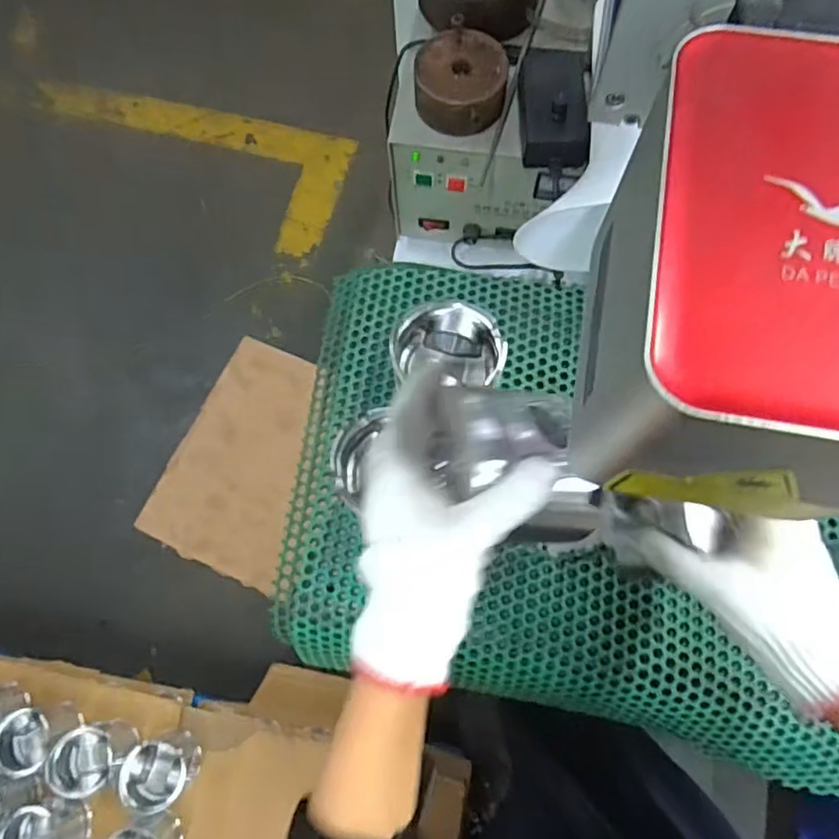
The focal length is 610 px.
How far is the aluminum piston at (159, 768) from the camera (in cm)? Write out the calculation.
Endpoints: (118, 771), (198, 771)
Real size ~ 11.8 cm
Size in pixels = 198 - 118 = 80 px
Depth = focal length * real size / size in pixels = 610 * 11.8 / 80 = 90.0 cm
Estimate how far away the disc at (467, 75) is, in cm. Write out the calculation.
Endpoints: (461, 26), (461, 137)
Real size ~ 8.8 cm
Size in pixels = 137 - 26 = 111 px
Depth = focal length * real size / size in pixels = 610 * 8.8 / 111 = 48.4 cm
